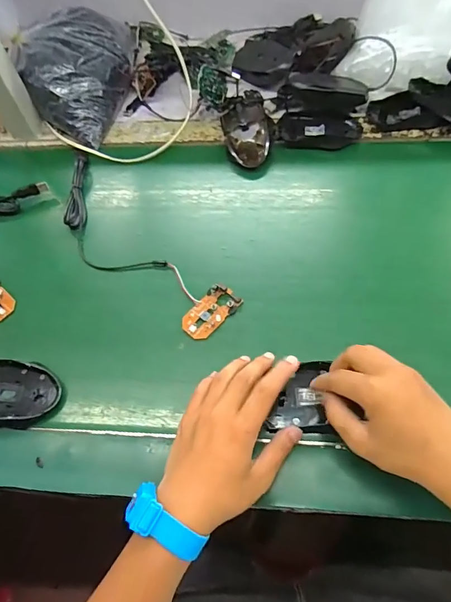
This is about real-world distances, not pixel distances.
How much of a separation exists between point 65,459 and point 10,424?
0.074 metres

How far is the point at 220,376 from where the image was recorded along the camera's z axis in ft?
1.217

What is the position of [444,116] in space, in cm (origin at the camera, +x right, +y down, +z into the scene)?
(29.7, -25.0, 54.0)

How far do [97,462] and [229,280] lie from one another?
23.6 cm

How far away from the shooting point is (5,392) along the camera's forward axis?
16.34 inches

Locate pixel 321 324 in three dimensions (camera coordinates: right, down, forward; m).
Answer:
(0.110, 0.027, 0.456)

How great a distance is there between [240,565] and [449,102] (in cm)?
64.6

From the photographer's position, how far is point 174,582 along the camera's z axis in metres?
0.315

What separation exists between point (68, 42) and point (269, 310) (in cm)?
49.3

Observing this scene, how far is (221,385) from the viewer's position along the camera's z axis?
36.4 cm

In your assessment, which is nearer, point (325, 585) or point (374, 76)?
point (325, 585)

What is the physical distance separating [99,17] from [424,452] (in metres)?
0.735

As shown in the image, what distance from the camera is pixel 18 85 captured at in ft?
1.811

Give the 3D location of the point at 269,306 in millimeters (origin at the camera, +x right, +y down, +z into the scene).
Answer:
(52, 6, 468)

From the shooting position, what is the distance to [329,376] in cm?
34.0

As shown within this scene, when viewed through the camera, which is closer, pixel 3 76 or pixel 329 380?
pixel 329 380

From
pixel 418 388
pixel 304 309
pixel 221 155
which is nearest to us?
pixel 418 388

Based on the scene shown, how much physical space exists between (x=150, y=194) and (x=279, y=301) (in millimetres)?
224

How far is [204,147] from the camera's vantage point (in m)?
0.577

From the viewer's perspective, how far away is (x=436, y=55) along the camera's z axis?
0.559 meters

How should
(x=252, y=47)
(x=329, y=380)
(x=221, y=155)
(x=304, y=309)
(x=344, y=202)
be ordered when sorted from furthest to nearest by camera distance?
(x=252, y=47) → (x=221, y=155) → (x=344, y=202) → (x=304, y=309) → (x=329, y=380)

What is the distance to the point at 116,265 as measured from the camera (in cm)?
48.4

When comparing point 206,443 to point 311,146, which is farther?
point 311,146
